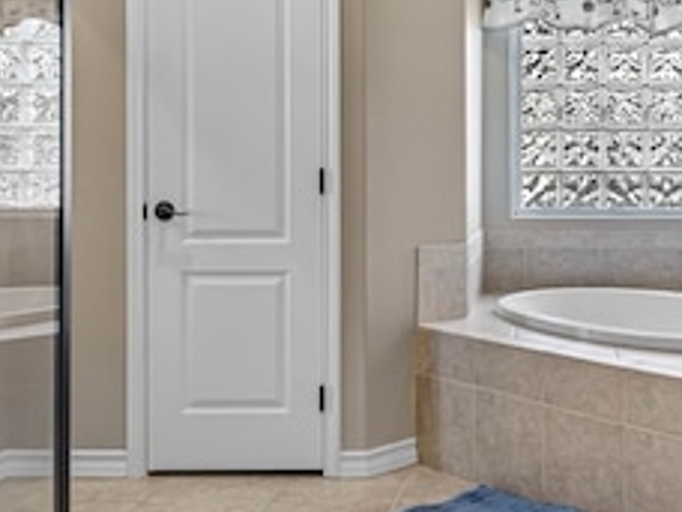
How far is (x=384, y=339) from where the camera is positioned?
11.5 ft

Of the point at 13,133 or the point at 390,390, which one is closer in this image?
the point at 13,133

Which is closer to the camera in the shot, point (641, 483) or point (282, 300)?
point (641, 483)

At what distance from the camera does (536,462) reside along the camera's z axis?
124 inches

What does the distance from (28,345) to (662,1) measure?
289cm

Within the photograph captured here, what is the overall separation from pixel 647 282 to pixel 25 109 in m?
2.69

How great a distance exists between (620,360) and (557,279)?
134 cm

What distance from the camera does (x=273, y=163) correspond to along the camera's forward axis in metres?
3.47

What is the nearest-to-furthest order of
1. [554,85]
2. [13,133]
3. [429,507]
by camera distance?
[13,133]
[429,507]
[554,85]

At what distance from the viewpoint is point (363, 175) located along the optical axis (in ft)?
11.3

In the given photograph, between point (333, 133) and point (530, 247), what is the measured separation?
1.25m

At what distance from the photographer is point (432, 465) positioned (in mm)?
3532

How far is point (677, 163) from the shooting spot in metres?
4.12

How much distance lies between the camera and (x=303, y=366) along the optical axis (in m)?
3.53

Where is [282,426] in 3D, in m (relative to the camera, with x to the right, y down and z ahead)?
(-0.17, 0.59, 3.58)

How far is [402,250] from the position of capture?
350 cm

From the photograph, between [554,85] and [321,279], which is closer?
[321,279]

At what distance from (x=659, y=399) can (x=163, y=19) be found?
212 centimetres

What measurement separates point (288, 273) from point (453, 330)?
61 cm

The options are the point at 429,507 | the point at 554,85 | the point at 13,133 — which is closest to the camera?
the point at 13,133

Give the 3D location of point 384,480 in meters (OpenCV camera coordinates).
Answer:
(0.18, 0.77, 3.48)

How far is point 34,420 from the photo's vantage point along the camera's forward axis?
2.48 m

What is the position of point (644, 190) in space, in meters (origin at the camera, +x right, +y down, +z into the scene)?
(1.37, -0.29, 4.17)
